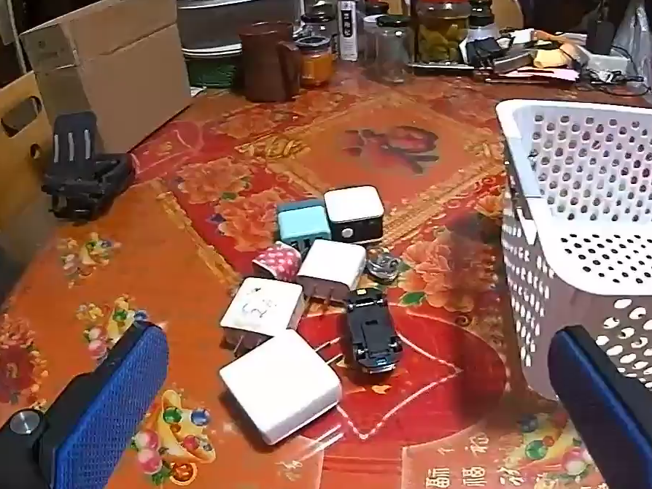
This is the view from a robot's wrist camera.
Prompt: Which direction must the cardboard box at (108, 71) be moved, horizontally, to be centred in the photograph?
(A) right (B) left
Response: (A)

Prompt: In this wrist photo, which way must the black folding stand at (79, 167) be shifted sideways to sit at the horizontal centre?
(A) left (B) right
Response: (B)

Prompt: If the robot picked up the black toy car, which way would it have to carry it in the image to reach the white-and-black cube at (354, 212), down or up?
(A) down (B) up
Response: (B)

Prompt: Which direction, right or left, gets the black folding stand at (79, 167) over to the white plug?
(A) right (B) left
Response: (A)

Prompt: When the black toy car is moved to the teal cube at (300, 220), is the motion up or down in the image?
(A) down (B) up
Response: (B)

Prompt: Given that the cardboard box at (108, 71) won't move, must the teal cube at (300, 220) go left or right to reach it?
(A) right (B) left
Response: (B)

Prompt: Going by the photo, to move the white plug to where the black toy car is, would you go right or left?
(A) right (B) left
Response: (A)

